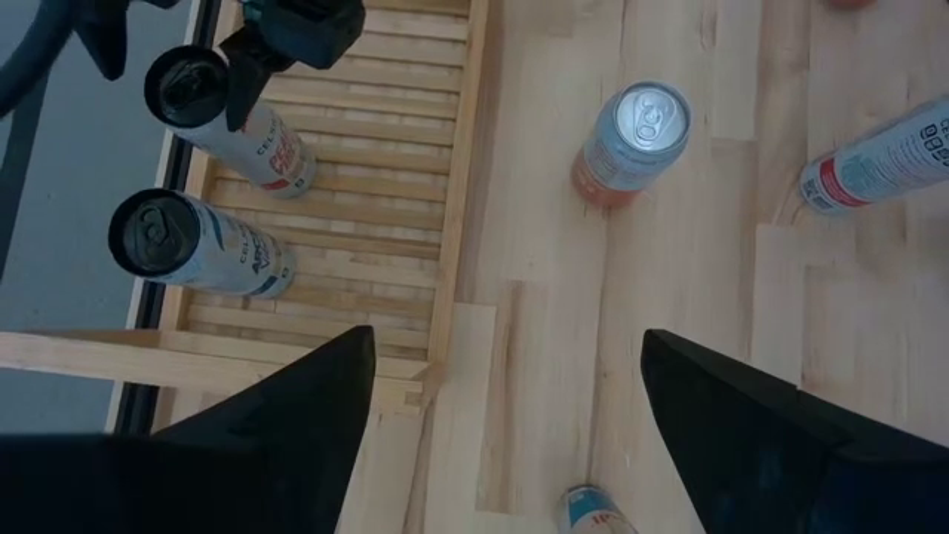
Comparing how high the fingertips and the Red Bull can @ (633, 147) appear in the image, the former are lower.
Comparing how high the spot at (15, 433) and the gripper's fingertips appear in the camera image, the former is lower.
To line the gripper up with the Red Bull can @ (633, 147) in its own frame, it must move 2 centimetres up.
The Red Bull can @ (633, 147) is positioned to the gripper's right.
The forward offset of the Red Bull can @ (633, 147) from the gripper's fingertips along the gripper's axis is 24 centimetres.
